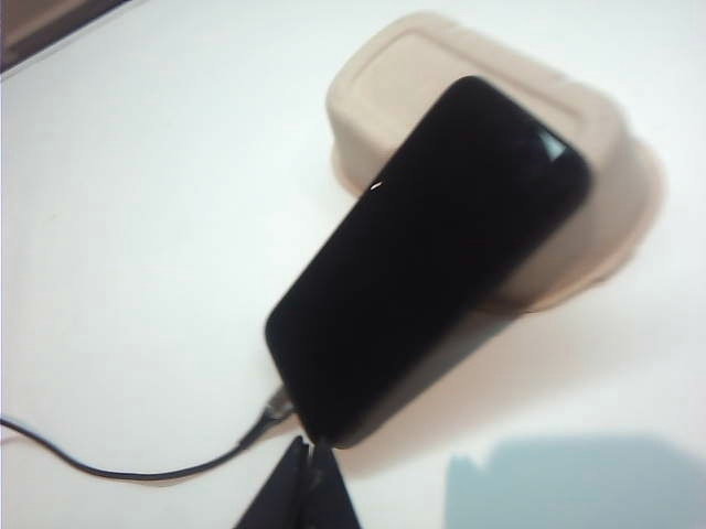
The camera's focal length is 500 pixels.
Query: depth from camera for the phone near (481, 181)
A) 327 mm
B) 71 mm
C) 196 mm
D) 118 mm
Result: C
